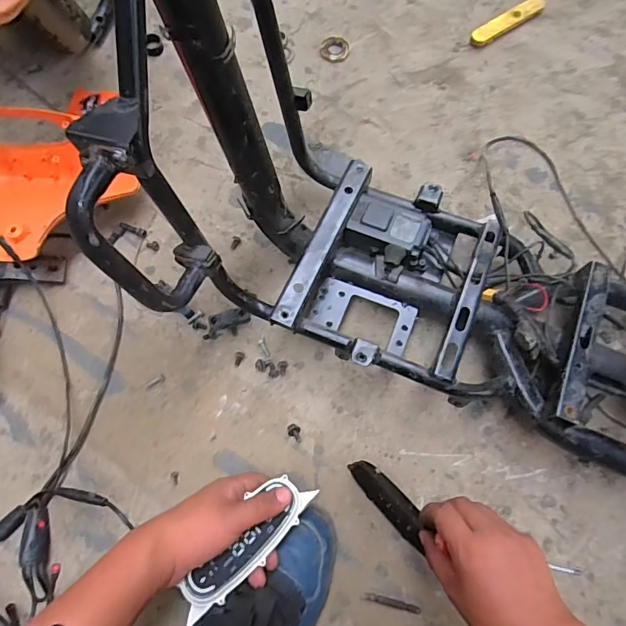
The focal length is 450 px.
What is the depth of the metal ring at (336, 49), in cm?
68.2
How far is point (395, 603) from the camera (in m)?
0.46
